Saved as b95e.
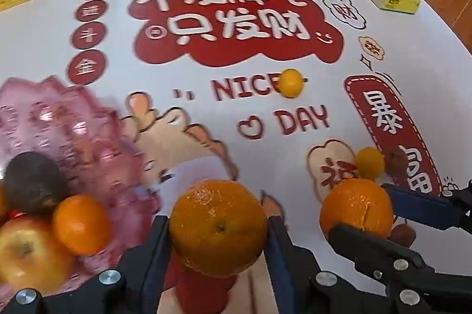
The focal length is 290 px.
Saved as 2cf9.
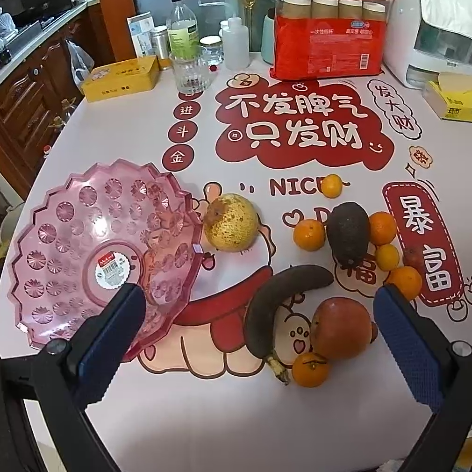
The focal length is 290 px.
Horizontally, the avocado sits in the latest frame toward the right.
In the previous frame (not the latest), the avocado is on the left.
